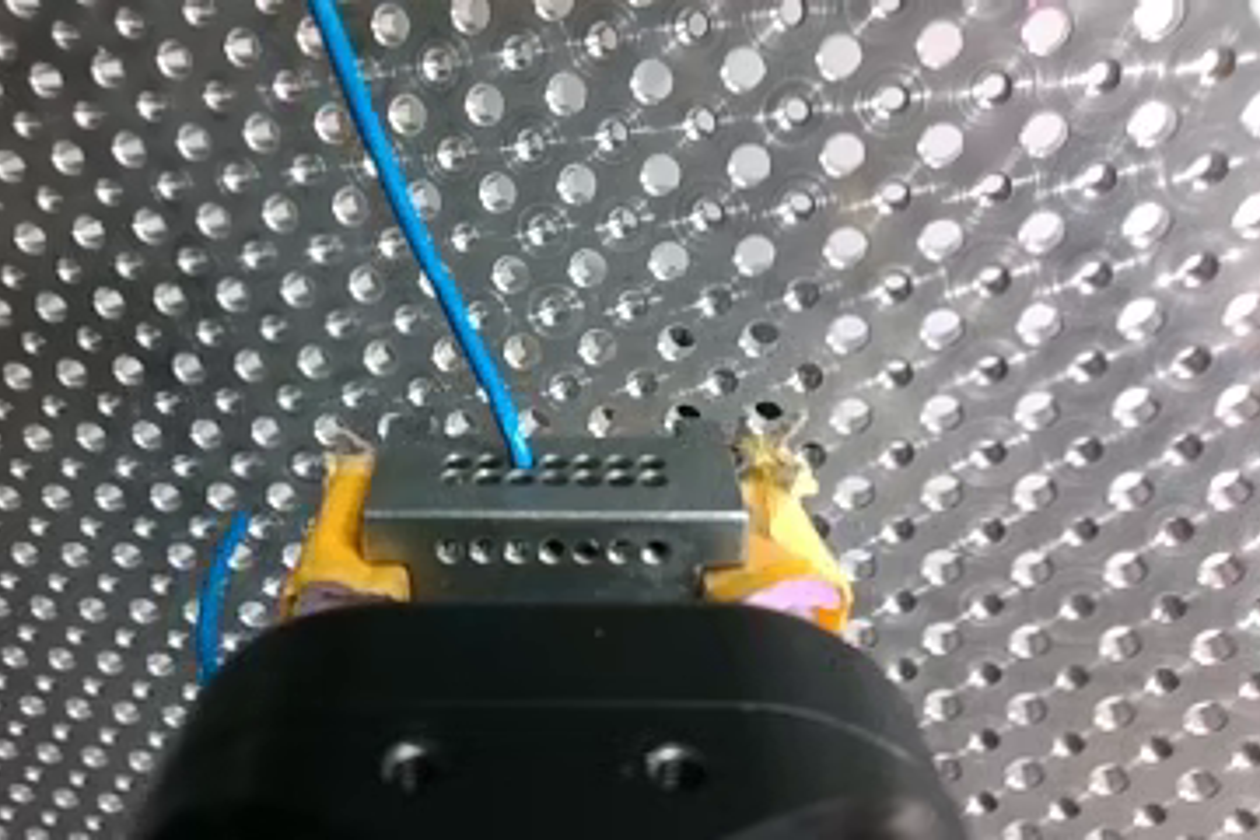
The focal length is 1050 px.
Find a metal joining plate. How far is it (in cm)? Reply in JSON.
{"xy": [600, 526], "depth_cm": 12.1}
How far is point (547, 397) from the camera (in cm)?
29.1
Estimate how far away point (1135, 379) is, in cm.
25.0
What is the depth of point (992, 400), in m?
0.260
